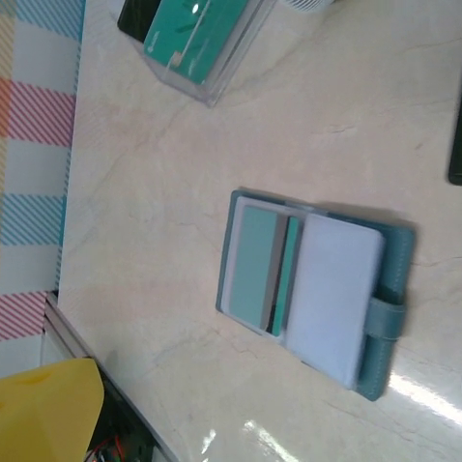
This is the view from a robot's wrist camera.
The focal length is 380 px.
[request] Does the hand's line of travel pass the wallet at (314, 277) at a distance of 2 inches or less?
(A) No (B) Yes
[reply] A
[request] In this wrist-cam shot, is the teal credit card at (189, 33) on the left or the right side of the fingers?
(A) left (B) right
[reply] A
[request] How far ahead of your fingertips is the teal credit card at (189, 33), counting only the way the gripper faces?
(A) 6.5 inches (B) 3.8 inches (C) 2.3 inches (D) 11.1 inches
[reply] D
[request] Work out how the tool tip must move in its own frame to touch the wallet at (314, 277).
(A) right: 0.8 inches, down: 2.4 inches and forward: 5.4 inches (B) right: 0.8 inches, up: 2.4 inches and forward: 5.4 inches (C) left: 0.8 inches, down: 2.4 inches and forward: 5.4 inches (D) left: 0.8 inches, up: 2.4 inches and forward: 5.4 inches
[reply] A
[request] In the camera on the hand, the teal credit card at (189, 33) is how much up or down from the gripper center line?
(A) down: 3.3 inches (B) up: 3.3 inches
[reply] B
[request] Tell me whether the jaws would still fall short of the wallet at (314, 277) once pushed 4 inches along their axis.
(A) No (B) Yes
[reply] B
